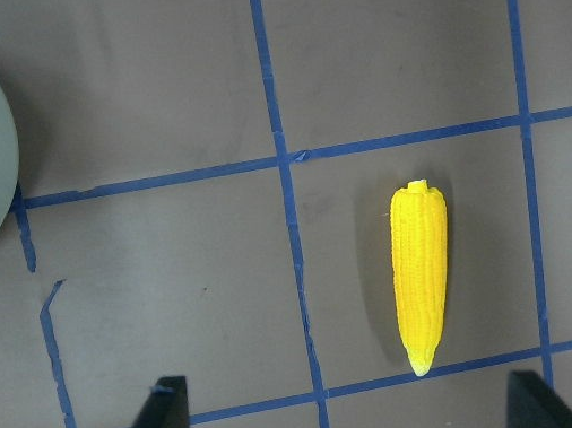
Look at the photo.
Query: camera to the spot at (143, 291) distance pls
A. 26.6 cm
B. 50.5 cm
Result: B.
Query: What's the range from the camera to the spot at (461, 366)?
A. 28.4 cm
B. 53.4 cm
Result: B.
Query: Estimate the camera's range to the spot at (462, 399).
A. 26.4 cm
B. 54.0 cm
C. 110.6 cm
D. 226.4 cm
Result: B.
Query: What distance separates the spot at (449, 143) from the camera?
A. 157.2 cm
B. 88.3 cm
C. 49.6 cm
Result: C.
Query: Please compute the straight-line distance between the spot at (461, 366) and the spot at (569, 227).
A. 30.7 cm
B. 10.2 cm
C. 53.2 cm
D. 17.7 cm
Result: D.
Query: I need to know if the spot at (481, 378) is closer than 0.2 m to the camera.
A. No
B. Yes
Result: A.
